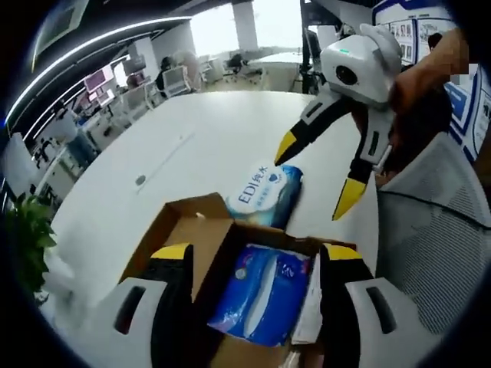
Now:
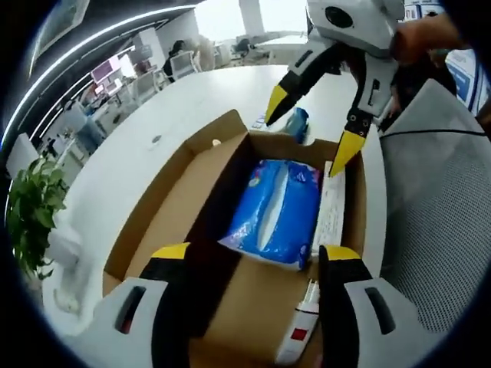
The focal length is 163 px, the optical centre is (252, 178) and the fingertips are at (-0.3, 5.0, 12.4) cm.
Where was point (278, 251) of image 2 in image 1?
[262, 338]
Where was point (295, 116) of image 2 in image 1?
[289, 183]
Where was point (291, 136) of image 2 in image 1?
[280, 222]
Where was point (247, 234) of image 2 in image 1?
[234, 323]
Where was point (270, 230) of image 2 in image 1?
[256, 321]
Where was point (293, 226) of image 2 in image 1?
[278, 319]
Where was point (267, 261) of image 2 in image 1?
[253, 343]
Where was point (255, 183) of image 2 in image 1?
[241, 276]
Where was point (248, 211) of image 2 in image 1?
[235, 302]
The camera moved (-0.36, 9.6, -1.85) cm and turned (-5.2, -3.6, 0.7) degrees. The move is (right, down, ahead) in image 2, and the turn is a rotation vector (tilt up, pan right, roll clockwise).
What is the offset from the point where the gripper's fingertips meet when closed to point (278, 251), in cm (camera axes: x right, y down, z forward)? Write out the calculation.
Same point in image 1: (262, 338)
Lens distortion: too large to triangulate
Estimated depth ≈ 14.7 cm
Right of the camera ≈ 2.5 cm
Down from the camera ≈ 7.2 cm
Offset = (right, down, depth) - fingertips = (2.5, 7.2, 14.7) - (-0.3, 5.0, 12.4) = (2.8, 2.2, 2.3) cm
Between the fingers? no
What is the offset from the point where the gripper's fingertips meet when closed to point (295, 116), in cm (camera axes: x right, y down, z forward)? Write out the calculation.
Same point in image 1: (289, 183)
Lens distortion: too large to triangulate
Estimated depth ≈ 27.1 cm
Right of the camera ≈ 7.8 cm
Down from the camera ≈ -11.2 cm
Offset = (right, down, depth) - fingertips = (7.8, -11.2, 27.1) - (-0.3, 5.0, 12.4) = (8.1, -16.2, 14.7) cm
Between the fingers? no
